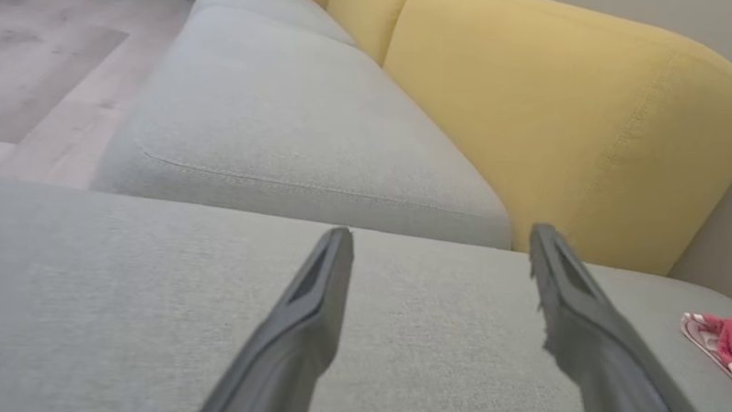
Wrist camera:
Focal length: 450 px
Operator: Figure out whether the surface at (145, 17) or the surface at (147, 310) is nearer the camera.
Robot: surface at (147, 310)
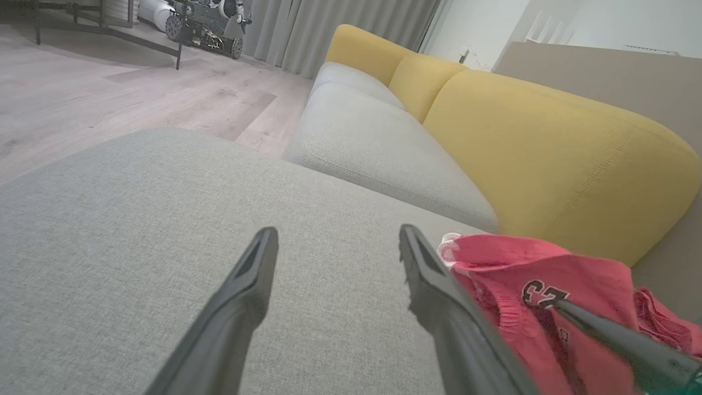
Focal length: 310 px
Operator: Figure out whether the surface at (468, 194) or the surface at (201, 290) is nearer the camera.
Robot: surface at (201, 290)
